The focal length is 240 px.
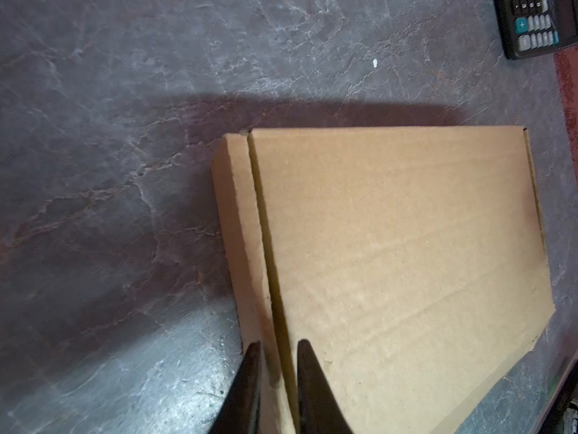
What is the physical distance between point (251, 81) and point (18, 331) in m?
0.168

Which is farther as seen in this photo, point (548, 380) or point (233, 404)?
point (548, 380)

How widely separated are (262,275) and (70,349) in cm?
9.6

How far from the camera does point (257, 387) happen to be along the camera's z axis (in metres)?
0.074

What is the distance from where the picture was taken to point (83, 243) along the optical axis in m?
0.112

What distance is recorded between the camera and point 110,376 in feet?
0.374

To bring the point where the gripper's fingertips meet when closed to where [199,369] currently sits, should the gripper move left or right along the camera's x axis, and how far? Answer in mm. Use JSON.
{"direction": "left", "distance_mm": 45}

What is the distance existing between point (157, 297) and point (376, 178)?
0.131 m

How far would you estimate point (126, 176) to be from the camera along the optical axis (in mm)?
122

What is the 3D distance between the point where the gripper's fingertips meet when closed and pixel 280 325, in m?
0.011

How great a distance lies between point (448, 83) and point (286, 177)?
0.270 m

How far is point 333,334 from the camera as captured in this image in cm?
11.4

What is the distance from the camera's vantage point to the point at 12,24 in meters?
0.103

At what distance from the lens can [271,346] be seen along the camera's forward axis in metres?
0.100

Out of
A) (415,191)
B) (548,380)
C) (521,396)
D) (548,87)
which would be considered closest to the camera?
(415,191)

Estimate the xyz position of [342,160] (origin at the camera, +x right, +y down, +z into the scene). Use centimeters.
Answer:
(2.6, -2.7, 12.4)

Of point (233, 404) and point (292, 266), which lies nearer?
point (233, 404)

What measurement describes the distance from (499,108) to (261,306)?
400 millimetres

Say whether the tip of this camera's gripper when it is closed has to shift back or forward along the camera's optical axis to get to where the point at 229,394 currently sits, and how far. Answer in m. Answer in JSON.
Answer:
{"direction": "back", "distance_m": 0.026}

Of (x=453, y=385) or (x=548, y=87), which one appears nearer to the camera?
(x=453, y=385)

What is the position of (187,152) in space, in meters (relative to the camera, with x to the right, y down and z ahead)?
(-0.058, -0.034, 0.137)

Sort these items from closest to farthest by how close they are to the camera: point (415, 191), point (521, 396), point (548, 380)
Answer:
point (415, 191) < point (521, 396) < point (548, 380)

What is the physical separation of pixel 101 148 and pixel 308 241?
0.362ft

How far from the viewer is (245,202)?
0.322 feet

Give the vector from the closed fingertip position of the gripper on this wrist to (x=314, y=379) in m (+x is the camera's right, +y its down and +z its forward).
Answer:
(0.012, -0.005, -0.021)

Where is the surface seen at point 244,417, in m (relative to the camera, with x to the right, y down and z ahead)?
(-0.011, 0.047, 0.061)

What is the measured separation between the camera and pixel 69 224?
0.360 ft
